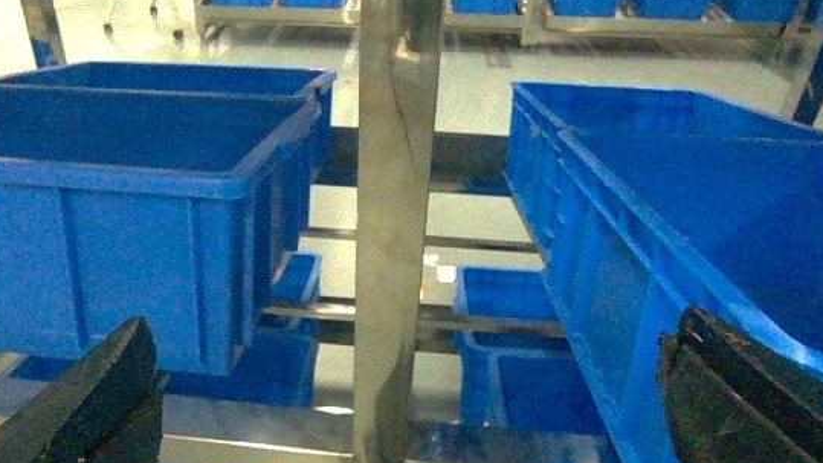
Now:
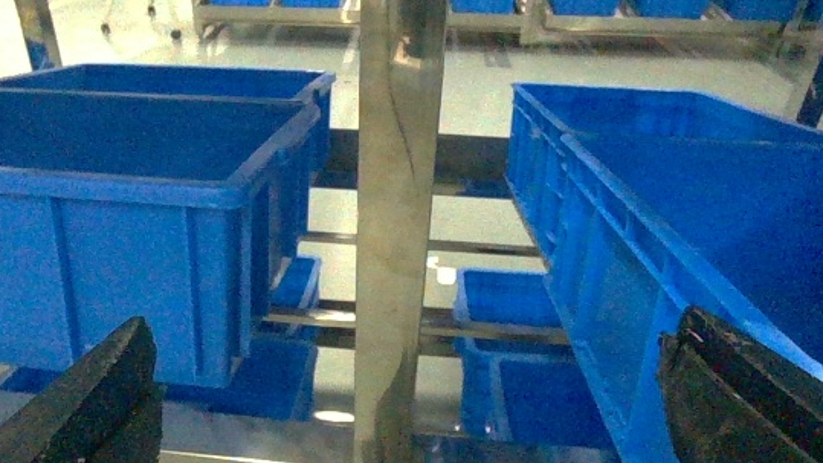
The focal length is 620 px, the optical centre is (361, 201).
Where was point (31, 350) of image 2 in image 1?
[40, 339]
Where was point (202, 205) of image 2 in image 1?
[205, 195]
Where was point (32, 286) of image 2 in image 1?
[40, 275]
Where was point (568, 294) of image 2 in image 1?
[565, 287]
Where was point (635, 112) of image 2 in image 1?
[634, 110]
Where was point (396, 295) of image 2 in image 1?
[395, 282]
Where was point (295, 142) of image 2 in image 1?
[296, 138]
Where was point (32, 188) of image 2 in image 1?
[41, 179]
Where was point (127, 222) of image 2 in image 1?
[133, 212]
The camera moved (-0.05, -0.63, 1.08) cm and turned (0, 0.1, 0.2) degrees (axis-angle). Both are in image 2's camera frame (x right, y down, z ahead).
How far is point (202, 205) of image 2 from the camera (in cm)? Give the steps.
In image 1: (205, 195)
Lens distortion: small
Corrected for the turn = (205, 195) rotated by (0, -0.1, -0.2) degrees = (204, 196)
Disparity in y = 196 - 205 = -9 px, too small to triangulate
Estimated depth ≈ 41.4 cm
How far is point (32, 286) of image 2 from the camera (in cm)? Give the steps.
In image 1: (40, 275)
Lens distortion: small
Corrected for the turn = (40, 275) rotated by (0, -0.1, -0.2) degrees = (39, 276)
Disparity in y = 276 - 286 = -10 px
Pixels from centre = 276 - 201 = 75 px
Depth = (focal length · move down - pixels from centre · move ahead) / disparity = (620 · (-0.63) - 75 · 1.08) / (-10) = (-390.6 - 81) / (-10) = -471.6 / (-10) = 47.2 cm
